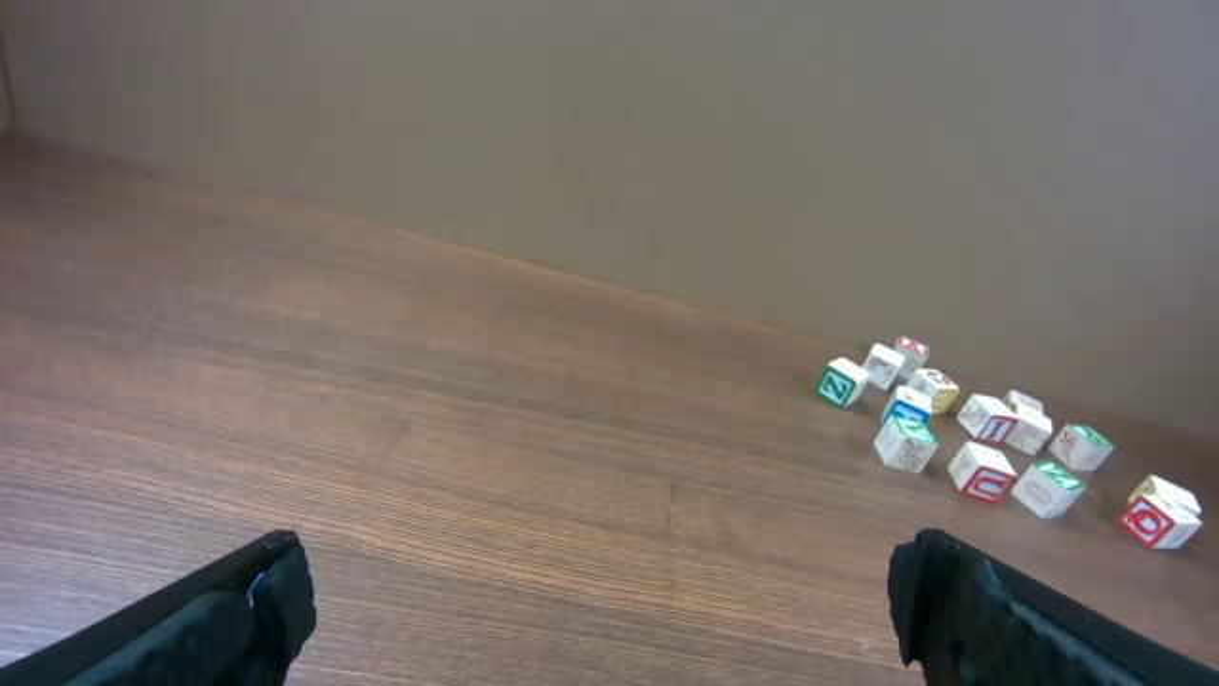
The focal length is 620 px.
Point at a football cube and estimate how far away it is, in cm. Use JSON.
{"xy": [1080, 446], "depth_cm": 54.6}
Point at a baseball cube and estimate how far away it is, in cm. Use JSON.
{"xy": [979, 467], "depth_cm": 45.6}
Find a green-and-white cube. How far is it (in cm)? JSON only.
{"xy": [1048, 488], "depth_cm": 46.3}
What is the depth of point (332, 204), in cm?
60.2
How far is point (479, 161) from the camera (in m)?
0.58
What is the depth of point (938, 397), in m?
0.56
